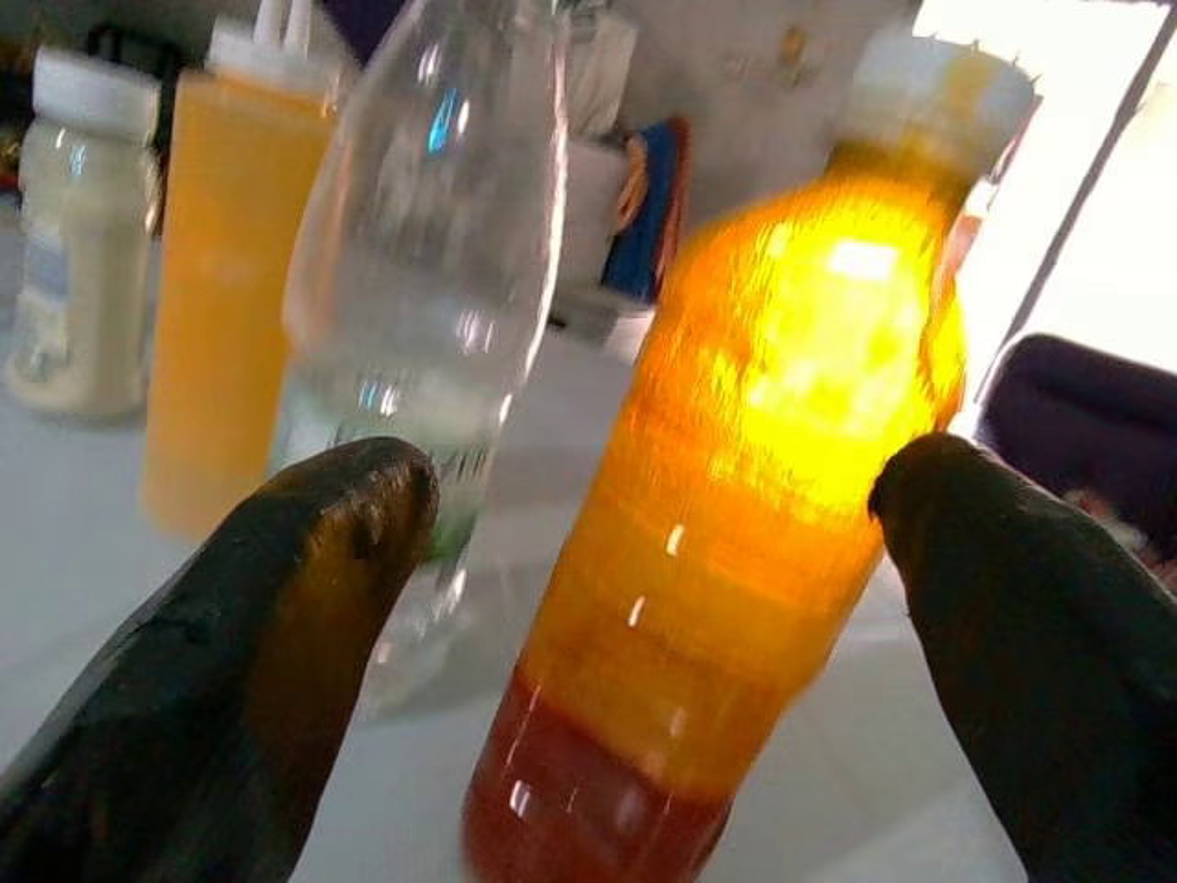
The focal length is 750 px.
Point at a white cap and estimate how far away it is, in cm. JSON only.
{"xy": [79, 91], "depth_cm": 27.1}
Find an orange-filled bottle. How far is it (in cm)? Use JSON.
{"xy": [802, 350], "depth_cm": 10.8}
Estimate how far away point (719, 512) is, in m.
0.12
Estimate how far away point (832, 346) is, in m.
0.11
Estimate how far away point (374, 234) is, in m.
0.16
